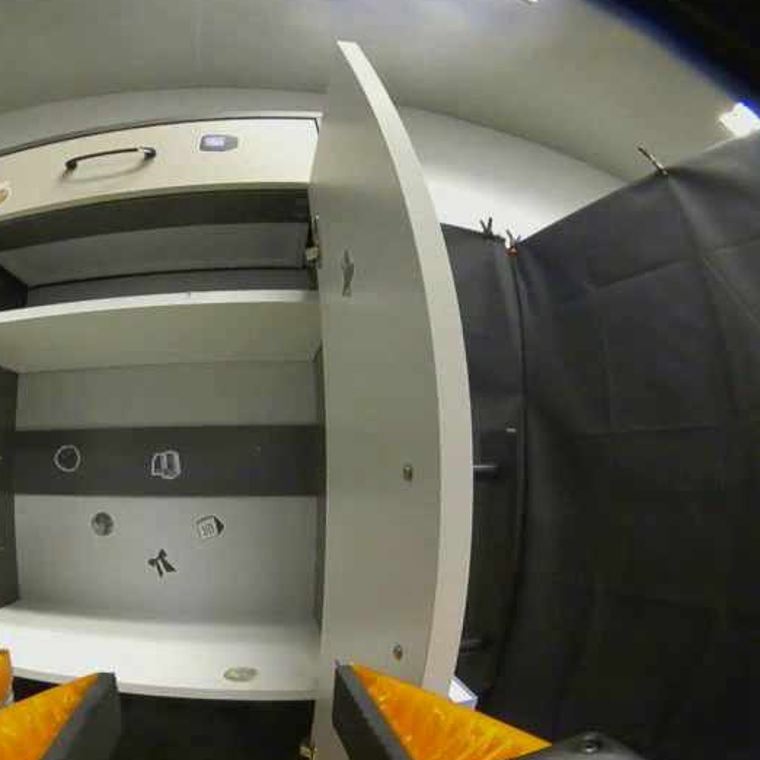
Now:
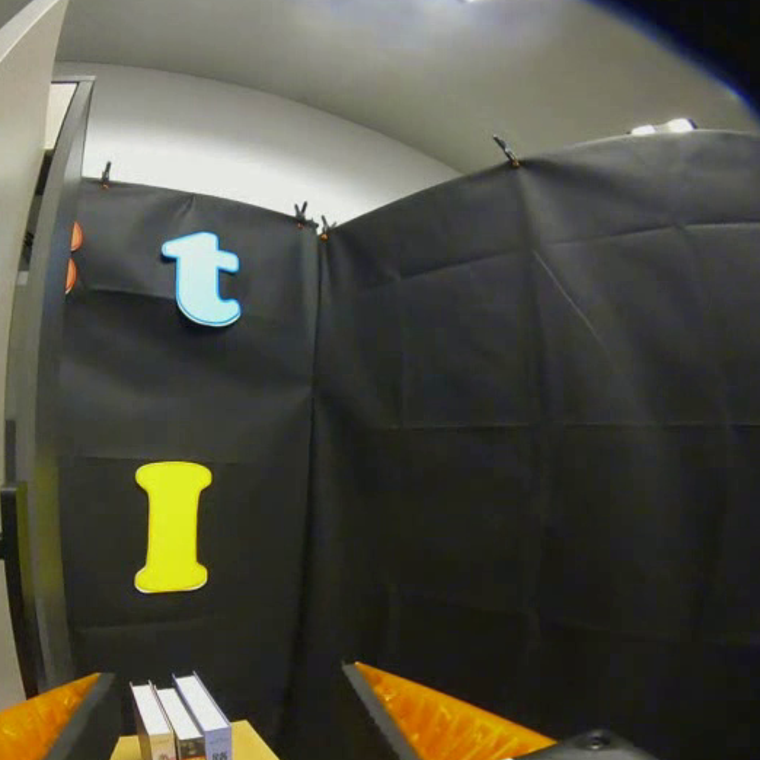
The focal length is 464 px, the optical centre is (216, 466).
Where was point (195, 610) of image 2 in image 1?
hidden
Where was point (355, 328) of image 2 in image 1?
[561, 337]
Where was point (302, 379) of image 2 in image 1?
[513, 389]
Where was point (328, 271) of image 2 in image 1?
[523, 284]
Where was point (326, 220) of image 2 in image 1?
[512, 234]
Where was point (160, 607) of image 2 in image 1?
hidden
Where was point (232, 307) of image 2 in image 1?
hidden
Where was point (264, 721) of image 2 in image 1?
hidden
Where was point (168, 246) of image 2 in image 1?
hidden
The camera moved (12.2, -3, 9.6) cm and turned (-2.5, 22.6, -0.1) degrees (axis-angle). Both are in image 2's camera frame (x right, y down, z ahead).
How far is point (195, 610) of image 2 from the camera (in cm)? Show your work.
Same point in image 1: hidden, so can't triangulate
Estimated depth ≈ 106.0 cm
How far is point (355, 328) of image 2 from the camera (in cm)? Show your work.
Same point in image 1: (561, 337)
Lens distortion: too large to triangulate
Estimated depth ≈ 104.8 cm
